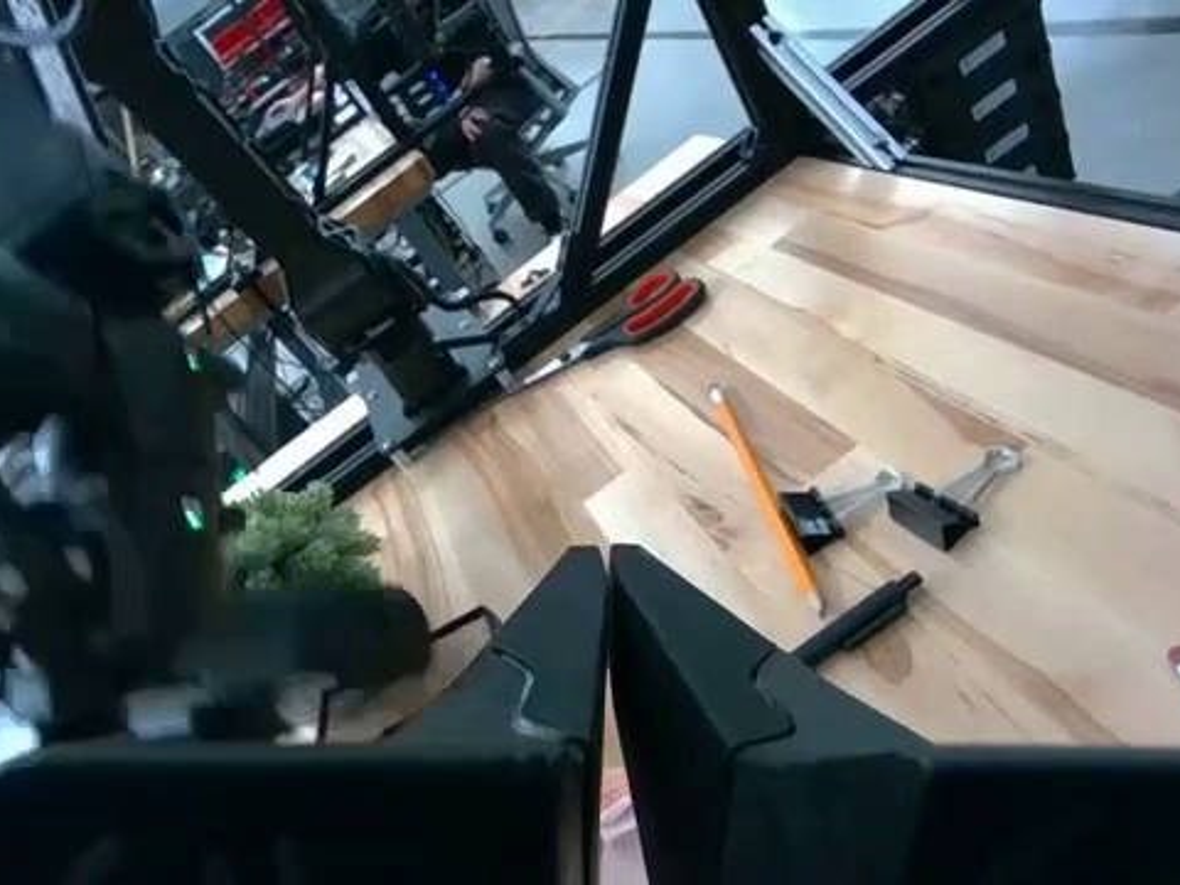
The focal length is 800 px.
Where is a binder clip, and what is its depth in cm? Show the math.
Location: (817, 512)
Edge pixels: (795, 525), (894, 472)
Span in pixels = √((894 − 795)² + (525 − 472)²) = 112 px
Physical span ≈ 5.4 cm
Distance from the camera = focal length × physical span / span in pixels = 800 × 5.4 / 112 = 38.6 cm
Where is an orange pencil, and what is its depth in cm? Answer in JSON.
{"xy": [768, 500], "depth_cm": 40.5}
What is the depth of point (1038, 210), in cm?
45.6
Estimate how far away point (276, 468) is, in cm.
77.7
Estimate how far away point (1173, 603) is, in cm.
27.4
